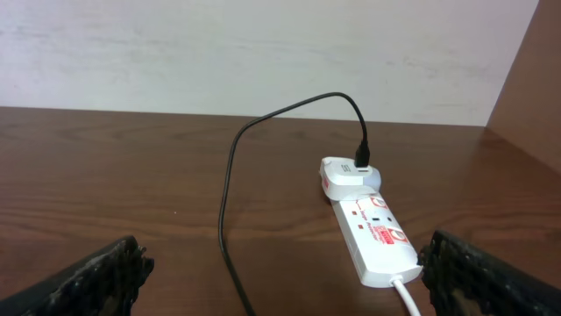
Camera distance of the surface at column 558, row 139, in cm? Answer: 51.4 cm
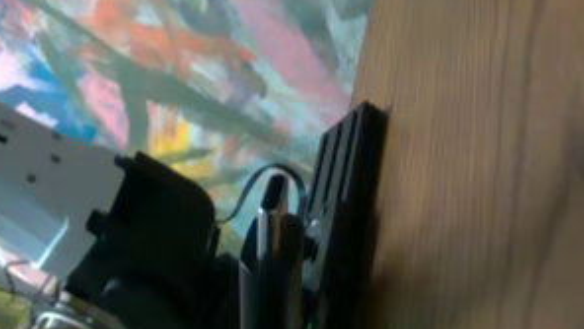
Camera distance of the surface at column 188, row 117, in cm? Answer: 115.3 cm
